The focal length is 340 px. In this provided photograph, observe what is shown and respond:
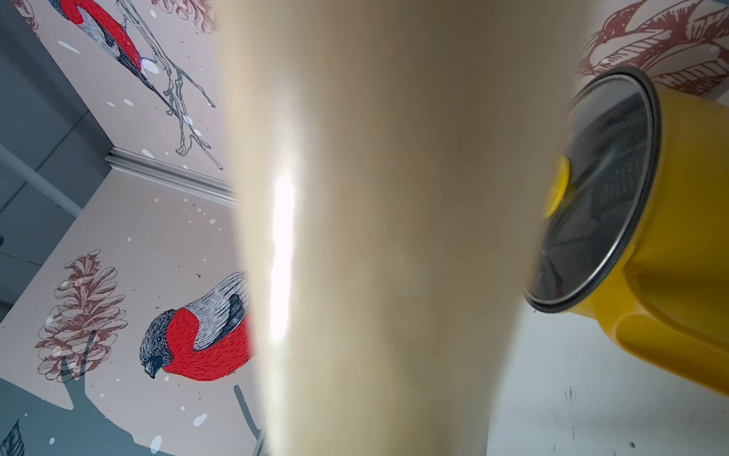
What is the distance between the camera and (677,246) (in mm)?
192

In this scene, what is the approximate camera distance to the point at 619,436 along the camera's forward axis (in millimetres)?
323

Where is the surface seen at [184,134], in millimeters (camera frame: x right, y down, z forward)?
(-369, -180, 695)

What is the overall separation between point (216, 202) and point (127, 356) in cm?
34.1

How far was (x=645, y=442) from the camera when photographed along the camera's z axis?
295 mm

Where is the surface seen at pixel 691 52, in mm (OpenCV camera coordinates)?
(306, -153, 319)

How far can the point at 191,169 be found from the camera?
797mm

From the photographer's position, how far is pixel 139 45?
1.750 ft

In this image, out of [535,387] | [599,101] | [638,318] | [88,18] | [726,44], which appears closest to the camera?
[638,318]

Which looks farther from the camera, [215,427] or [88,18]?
[215,427]

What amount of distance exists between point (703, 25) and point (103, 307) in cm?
98.4

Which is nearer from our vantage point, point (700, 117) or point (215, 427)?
point (700, 117)

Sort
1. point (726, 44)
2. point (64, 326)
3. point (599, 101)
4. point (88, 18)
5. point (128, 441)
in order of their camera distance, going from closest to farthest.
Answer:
point (599, 101), point (726, 44), point (88, 18), point (128, 441), point (64, 326)

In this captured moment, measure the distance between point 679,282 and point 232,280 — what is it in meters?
0.722

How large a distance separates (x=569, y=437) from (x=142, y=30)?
0.757 meters

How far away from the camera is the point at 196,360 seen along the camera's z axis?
0.680 m

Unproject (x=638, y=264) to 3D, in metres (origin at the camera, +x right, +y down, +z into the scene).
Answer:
(0.155, 0.019, 0.198)

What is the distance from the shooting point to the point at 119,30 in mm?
521

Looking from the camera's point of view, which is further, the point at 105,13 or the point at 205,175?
the point at 205,175

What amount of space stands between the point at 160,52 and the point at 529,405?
0.736 metres

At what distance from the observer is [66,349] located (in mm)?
673

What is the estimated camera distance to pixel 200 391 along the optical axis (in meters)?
0.660

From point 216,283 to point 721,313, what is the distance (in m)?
0.753
